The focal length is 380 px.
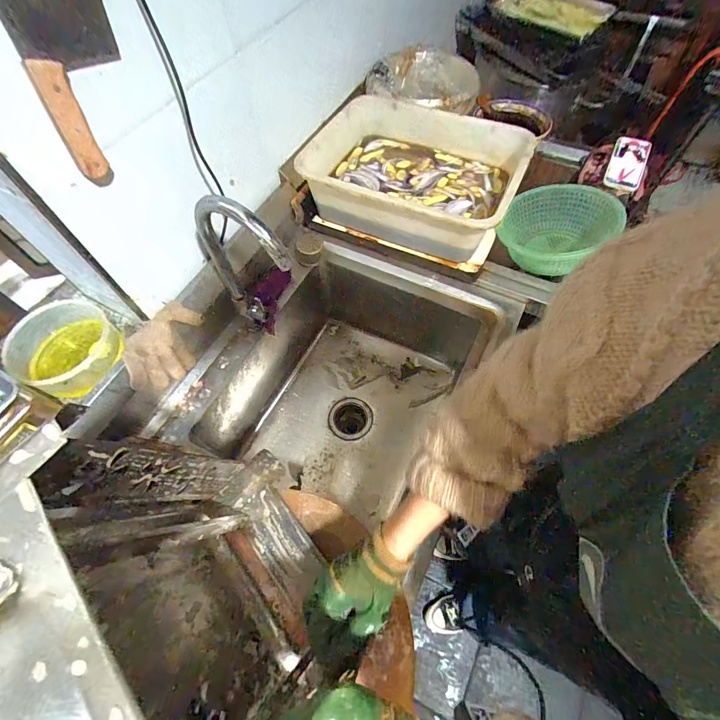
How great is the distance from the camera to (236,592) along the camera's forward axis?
50.9cm

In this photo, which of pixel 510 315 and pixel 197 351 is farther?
pixel 510 315

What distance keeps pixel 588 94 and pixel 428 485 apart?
160.2 centimetres

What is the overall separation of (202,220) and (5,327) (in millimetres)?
1253

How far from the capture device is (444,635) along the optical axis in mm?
1113

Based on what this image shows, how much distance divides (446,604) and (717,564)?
44.94 inches

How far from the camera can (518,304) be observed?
2.637 ft

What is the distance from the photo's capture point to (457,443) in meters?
0.401

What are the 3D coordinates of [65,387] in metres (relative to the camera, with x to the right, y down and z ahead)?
(-0.462, 0.043, 0.591)

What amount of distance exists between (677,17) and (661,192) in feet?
1.962

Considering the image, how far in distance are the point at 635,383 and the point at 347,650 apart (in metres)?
0.424

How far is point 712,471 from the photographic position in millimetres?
213

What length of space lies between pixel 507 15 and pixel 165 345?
1.555 m

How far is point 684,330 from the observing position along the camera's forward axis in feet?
0.708

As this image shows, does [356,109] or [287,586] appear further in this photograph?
[356,109]

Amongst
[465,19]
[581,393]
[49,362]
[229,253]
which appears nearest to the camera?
[581,393]

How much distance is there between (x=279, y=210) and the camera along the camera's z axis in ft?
2.666

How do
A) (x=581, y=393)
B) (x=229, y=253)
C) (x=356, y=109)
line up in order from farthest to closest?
1. (x=356, y=109)
2. (x=229, y=253)
3. (x=581, y=393)

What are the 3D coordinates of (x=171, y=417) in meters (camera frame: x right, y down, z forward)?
(-0.346, 0.105, 0.690)

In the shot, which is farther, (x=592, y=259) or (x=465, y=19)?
(x=465, y=19)

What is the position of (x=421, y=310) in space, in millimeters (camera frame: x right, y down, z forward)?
(141, -114, 868)

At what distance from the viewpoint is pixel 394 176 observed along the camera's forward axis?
87.3cm

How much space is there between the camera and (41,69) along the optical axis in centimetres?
39.5
